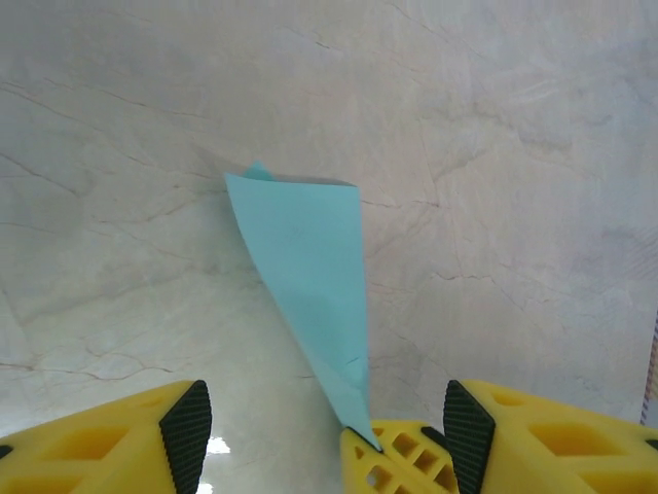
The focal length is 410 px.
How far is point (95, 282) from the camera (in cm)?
15.9
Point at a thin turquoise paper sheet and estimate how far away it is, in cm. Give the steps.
Location: (300, 228)
Endpoints: (290, 182), (370, 442)
Size in pixels = sqrt((370 - 290)^2 + (442 - 182)^2) = 272 px
Real size ≈ 13.4 cm
Distance from the camera = focal length * real size / size in pixels = 410 * 13.4 / 272 = 20.2 cm
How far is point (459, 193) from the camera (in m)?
0.286
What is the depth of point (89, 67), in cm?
15.5
